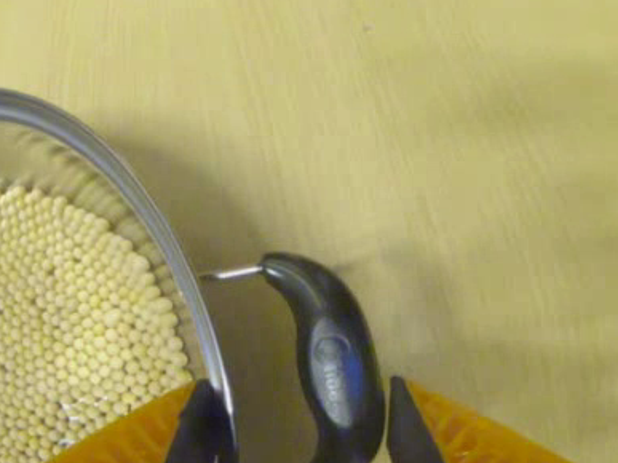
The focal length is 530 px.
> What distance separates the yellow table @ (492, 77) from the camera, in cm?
The camera is separated from the yellow table @ (492, 77) by 21.1 cm.
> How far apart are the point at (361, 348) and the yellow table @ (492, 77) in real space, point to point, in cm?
A string stretched from the point at (361, 348) to the yellow table @ (492, 77) would measure 15.4 cm.
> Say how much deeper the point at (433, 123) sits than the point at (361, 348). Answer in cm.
Relative to the point at (361, 348), the point at (433, 123) is further back by 7.4 cm.
